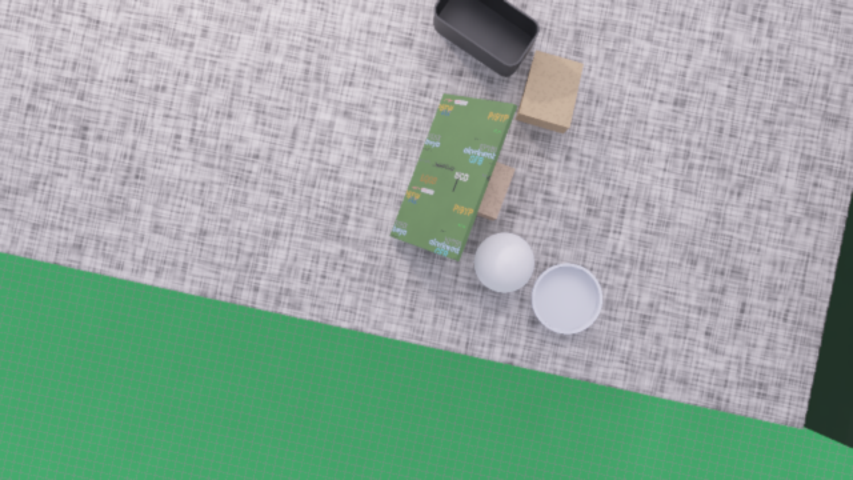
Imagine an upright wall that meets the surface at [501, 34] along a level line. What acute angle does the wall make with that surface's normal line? 0°
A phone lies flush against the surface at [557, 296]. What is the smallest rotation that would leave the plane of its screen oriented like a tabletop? 0°
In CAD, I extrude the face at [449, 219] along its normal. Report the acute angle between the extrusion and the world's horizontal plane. 45°
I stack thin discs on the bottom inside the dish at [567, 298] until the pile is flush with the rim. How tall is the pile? 1.5 centimeters
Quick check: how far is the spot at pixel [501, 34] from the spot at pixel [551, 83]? 8.4 centimeters
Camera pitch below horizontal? 88°
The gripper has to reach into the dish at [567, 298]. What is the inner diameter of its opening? 7.4 centimeters
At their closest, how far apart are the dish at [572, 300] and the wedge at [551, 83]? 15.0 centimeters
